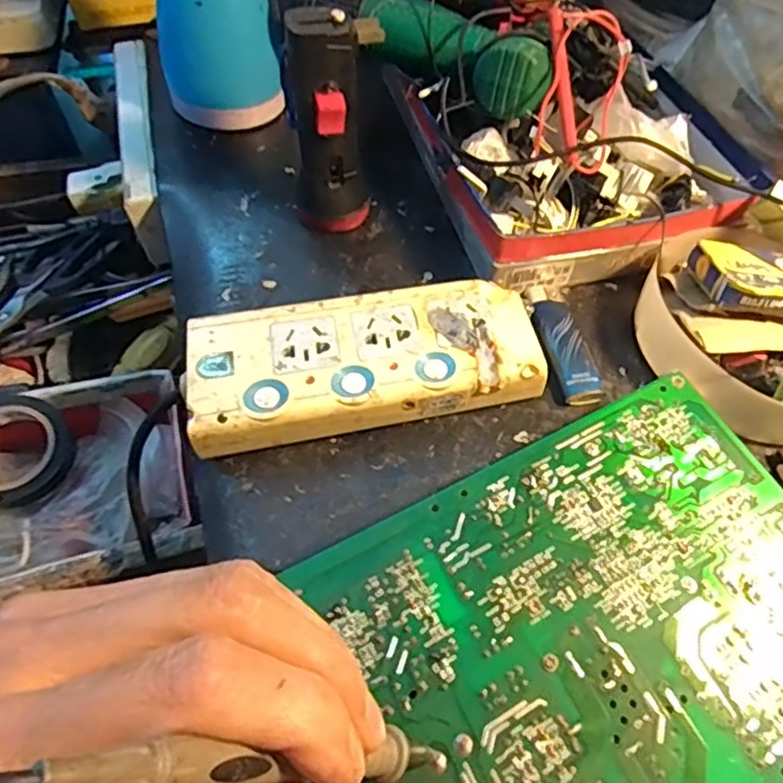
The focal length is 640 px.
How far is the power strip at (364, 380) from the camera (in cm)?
33.4
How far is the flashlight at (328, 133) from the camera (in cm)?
37.4
